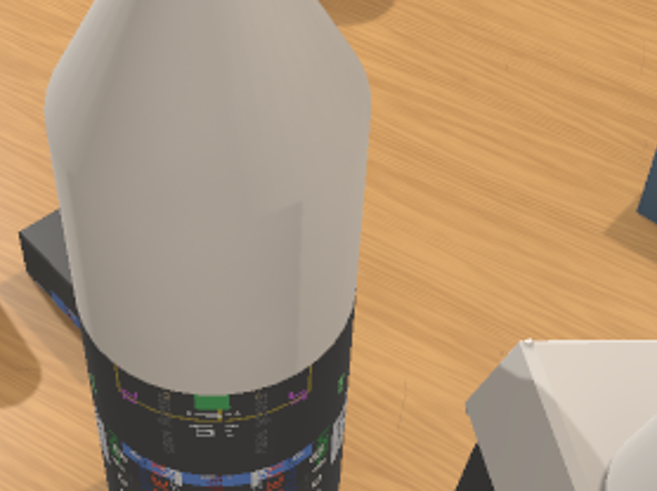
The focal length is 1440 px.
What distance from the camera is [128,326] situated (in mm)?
405

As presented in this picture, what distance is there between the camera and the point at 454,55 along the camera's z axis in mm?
744

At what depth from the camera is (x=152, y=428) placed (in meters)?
0.44

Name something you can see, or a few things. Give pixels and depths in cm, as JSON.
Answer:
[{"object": "bottle", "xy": [213, 230], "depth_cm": 36.3}]

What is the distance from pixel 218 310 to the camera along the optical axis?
38.9cm

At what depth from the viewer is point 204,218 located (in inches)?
14.20

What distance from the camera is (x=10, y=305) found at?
0.63m
